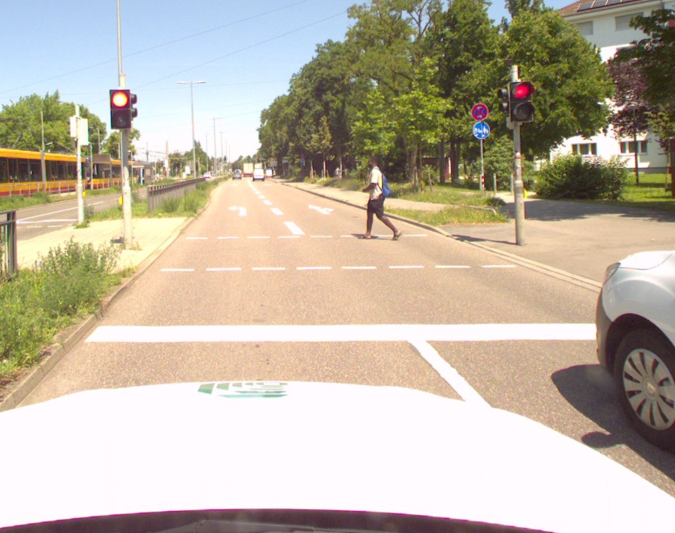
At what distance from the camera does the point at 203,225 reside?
1507 centimetres

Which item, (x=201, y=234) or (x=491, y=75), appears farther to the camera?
(x=491, y=75)

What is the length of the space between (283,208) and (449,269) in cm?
1421

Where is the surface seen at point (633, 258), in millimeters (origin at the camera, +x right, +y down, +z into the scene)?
(1693, -81, 3693)

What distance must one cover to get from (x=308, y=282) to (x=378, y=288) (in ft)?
3.09

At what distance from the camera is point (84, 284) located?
5515 millimetres

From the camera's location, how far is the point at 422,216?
15658 millimetres

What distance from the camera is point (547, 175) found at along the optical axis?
22.8 m

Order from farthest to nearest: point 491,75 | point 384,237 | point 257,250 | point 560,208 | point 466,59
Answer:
1. point 466,59
2. point 491,75
3. point 560,208
4. point 384,237
5. point 257,250

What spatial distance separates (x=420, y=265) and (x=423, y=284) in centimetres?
145

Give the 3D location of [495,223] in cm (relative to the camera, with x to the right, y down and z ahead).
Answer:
(370, -112, 1446)

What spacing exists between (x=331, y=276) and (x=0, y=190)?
2975cm

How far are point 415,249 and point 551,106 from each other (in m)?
24.7

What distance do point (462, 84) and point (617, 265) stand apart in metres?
38.3

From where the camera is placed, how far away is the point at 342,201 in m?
25.8

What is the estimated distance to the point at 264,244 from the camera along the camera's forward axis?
1139cm

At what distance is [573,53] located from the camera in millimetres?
31591

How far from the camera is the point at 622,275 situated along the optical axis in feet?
12.2

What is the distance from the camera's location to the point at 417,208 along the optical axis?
765 inches

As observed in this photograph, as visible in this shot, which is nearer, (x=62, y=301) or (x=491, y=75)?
(x=62, y=301)

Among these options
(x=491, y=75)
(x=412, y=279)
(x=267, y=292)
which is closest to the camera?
(x=267, y=292)

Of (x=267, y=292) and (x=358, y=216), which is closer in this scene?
(x=267, y=292)

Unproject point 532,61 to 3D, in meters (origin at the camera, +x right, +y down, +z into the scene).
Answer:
(10.47, -11.15, 31.50)
